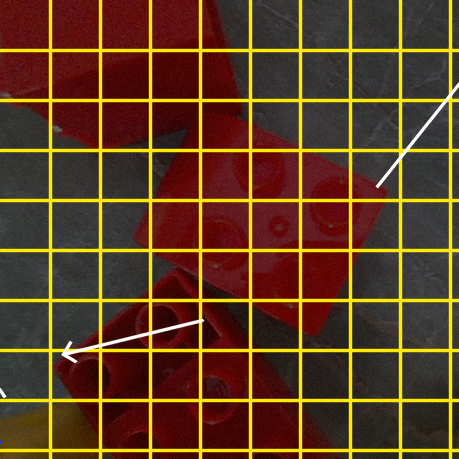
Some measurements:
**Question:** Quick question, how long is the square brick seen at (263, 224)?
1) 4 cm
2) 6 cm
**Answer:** 1

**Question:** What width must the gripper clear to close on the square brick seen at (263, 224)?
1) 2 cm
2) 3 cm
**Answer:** 2

